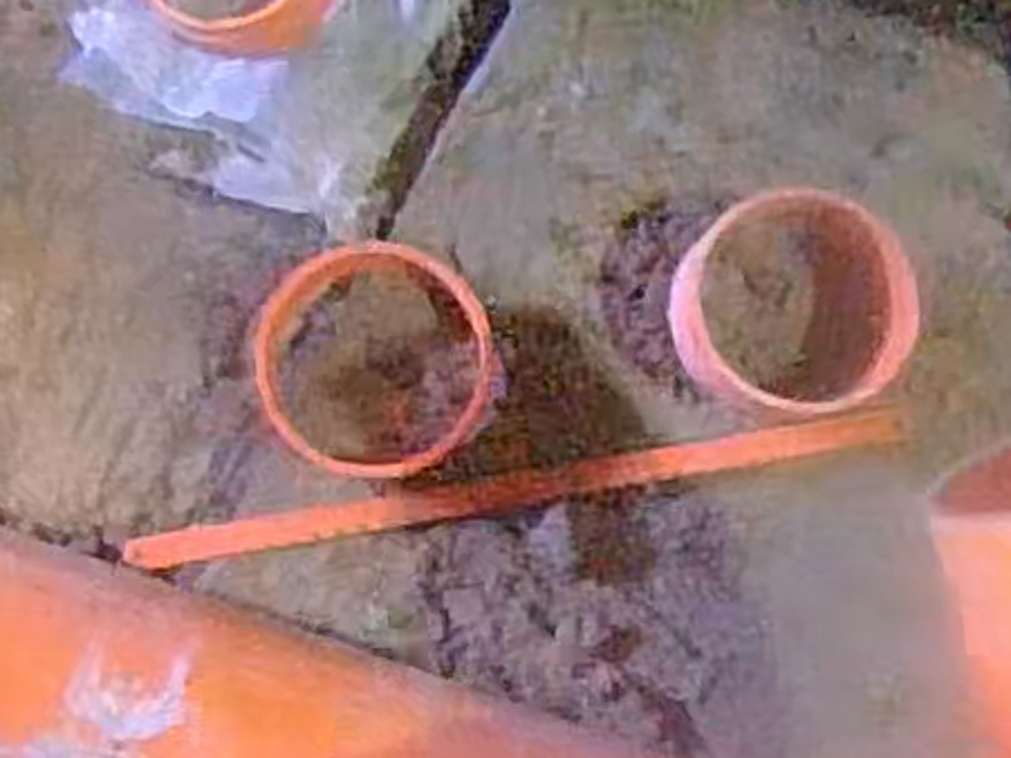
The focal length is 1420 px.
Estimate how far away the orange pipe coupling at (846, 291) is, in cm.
53.9
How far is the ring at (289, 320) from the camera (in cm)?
54.5
